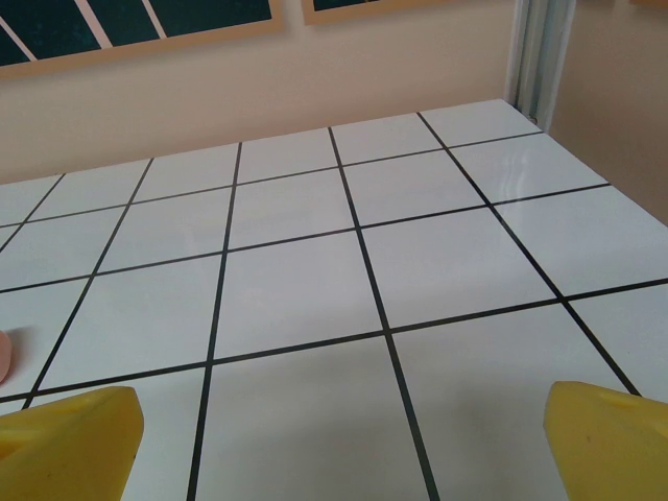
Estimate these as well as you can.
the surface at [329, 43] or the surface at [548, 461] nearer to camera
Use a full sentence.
Of the surface at [329, 43] and the surface at [548, 461], the camera is closer to the surface at [548, 461].
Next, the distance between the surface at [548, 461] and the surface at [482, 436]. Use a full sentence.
The direct distance between the surface at [548, 461] and the surface at [482, 436] works out to 0.026 m.
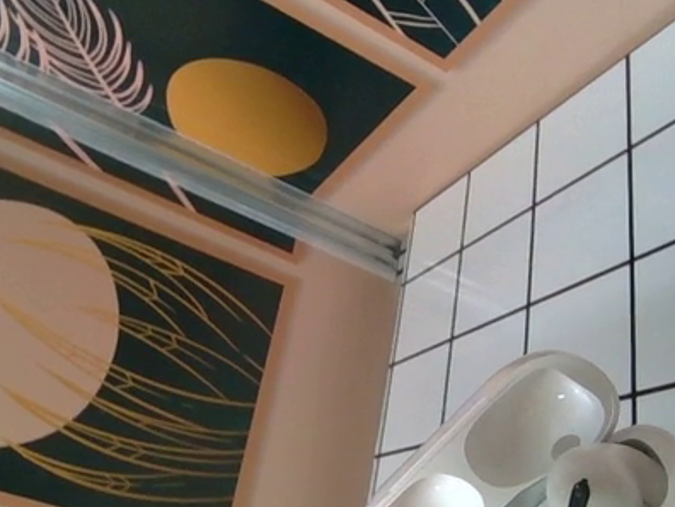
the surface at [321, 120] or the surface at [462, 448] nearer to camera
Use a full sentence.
Of the surface at [321, 120] and the surface at [462, 448], the camera is closer to the surface at [462, 448].
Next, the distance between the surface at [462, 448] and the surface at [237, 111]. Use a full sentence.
The direct distance between the surface at [462, 448] and the surface at [237, 111] works out to 0.648 m.
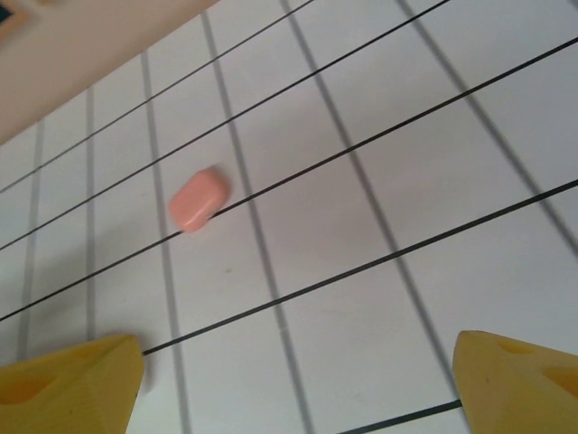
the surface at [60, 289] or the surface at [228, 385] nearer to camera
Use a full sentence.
Of the surface at [60, 289] and the surface at [228, 385], the camera is closer to the surface at [228, 385].
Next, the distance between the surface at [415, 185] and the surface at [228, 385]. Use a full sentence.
The direct distance between the surface at [415, 185] and the surface at [228, 385] works out to 0.210 m.
